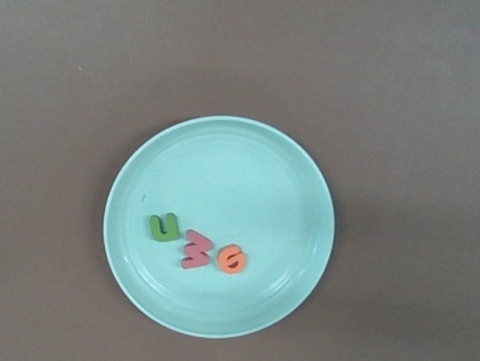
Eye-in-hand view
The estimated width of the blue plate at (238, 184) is 20 cm.
